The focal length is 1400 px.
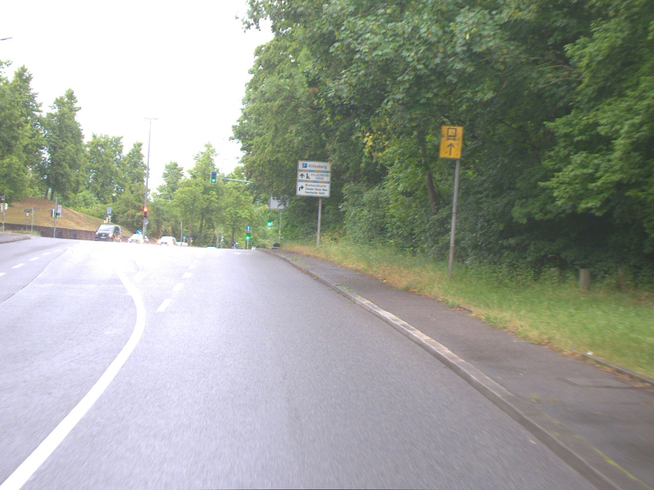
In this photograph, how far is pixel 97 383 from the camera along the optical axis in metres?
12.5

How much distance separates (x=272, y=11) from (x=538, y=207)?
705 centimetres

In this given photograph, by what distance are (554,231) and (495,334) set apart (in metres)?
11.3

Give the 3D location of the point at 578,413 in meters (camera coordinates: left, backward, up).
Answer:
(-1.87, -10.42, -1.24)

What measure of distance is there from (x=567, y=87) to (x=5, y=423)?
1787 cm

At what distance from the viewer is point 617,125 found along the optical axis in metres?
22.0

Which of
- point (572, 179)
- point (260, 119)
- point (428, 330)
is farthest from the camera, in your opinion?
point (260, 119)

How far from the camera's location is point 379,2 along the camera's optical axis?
2830cm

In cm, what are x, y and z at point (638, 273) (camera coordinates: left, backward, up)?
(-559, -2521, -51)

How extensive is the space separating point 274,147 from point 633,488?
56.6 meters

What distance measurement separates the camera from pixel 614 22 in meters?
26.5

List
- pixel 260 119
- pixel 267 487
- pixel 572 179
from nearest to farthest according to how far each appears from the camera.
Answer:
pixel 267 487, pixel 572 179, pixel 260 119

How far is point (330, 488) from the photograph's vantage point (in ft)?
26.1

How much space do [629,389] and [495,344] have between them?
4053mm

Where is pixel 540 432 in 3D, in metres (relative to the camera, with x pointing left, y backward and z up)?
(-1.51, -9.95, -1.32)

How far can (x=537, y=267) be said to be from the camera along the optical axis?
27486 mm

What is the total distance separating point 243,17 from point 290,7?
103cm

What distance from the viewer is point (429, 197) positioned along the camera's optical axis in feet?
130

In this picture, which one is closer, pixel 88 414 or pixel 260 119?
pixel 88 414

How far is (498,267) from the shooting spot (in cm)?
2836

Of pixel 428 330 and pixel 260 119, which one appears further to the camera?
pixel 260 119

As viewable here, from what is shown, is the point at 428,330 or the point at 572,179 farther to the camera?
the point at 572,179

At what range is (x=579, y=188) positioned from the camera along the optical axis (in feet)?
77.1
